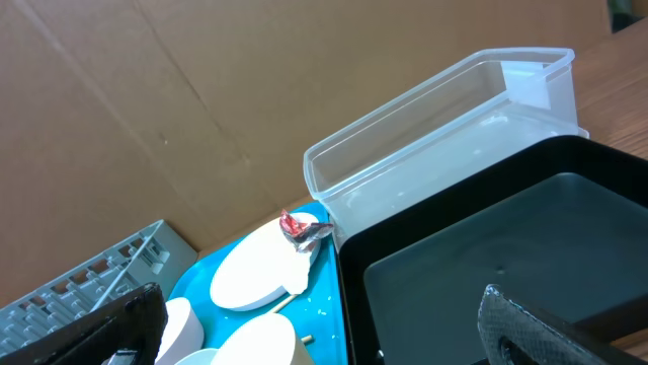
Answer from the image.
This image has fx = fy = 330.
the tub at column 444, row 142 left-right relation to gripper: right
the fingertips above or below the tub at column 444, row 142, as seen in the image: below
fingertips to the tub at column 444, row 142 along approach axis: 0.267 meters
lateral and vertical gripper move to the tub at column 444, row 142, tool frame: right by 0.131 meters / down by 0.037 meters
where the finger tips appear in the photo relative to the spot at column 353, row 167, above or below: below
